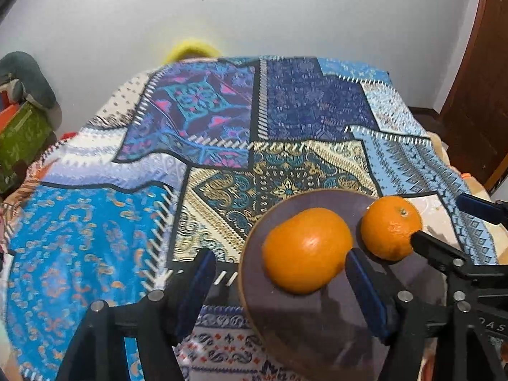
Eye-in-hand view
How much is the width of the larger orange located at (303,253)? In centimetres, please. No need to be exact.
Roughly 6 cm
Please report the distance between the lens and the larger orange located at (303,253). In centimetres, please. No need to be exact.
Roughly 13 cm
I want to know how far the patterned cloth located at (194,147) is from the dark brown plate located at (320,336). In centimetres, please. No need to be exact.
Roughly 25 cm
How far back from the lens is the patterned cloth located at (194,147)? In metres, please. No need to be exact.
Roughly 0.26 m
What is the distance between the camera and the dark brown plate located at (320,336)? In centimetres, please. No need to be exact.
Roughly 14 cm
